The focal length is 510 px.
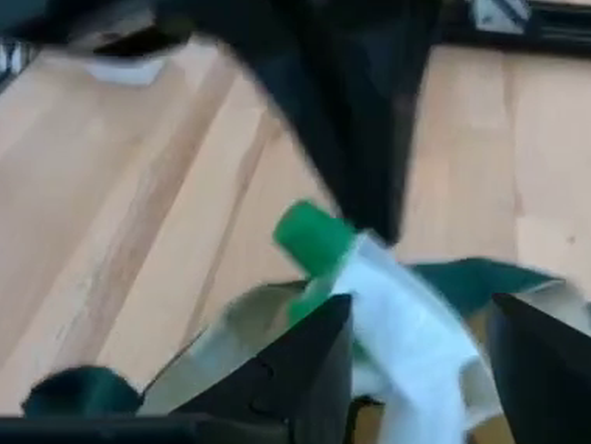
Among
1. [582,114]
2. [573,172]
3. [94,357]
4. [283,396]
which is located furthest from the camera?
[582,114]

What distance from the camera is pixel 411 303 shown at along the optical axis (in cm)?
11.6

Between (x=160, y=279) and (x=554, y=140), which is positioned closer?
(x=160, y=279)

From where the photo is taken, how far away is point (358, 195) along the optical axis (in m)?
0.131

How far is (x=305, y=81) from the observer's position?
0.127 meters

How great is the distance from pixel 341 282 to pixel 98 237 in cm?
27.1

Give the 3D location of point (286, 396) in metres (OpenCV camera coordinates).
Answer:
(-0.001, 0.022, 0.063)

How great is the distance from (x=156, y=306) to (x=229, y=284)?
0.141 feet

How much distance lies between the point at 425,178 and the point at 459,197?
0.029 meters

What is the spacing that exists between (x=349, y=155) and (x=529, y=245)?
233 mm

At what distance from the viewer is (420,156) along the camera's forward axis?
1.232ft

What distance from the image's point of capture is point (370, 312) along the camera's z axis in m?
0.115

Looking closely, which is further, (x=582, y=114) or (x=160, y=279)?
(x=582, y=114)

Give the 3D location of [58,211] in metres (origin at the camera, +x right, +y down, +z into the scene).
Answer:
(-0.157, -0.007, 0.365)

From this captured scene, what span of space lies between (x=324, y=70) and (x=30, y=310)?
26.0 centimetres

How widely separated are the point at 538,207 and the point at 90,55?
0.942ft

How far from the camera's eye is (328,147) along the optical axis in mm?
130

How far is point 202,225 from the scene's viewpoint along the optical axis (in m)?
0.348

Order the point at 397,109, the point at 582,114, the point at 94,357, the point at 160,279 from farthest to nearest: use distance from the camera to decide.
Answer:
the point at 582,114
the point at 160,279
the point at 94,357
the point at 397,109

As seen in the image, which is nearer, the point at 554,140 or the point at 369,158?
the point at 369,158

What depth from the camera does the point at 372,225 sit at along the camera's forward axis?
0.132 metres

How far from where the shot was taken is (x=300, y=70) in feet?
0.415

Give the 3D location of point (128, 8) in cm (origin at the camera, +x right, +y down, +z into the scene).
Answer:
(-4.6, -5.9, 14.9)
